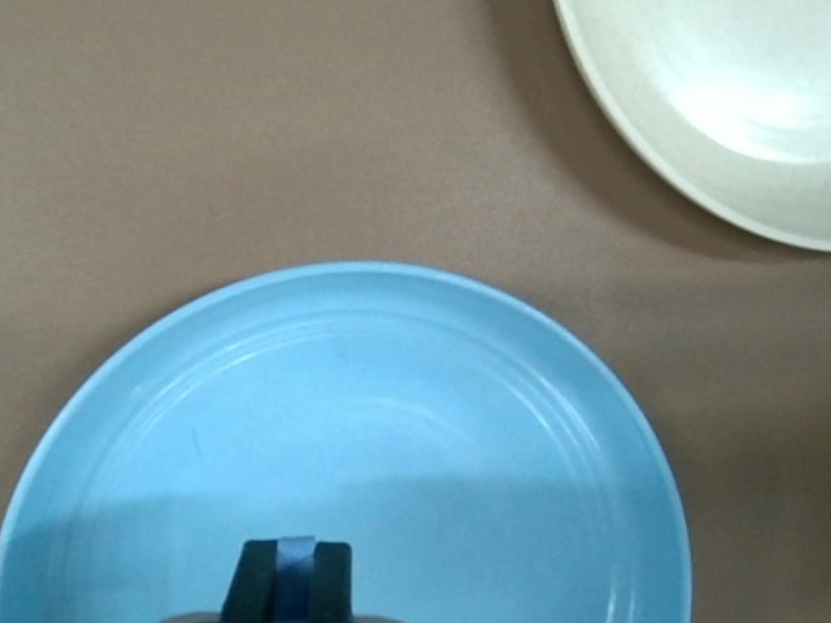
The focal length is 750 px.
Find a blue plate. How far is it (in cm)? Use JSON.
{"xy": [399, 410], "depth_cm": 22.6}
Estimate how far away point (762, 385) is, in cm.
24.8
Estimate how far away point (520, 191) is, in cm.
23.3
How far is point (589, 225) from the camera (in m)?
0.237
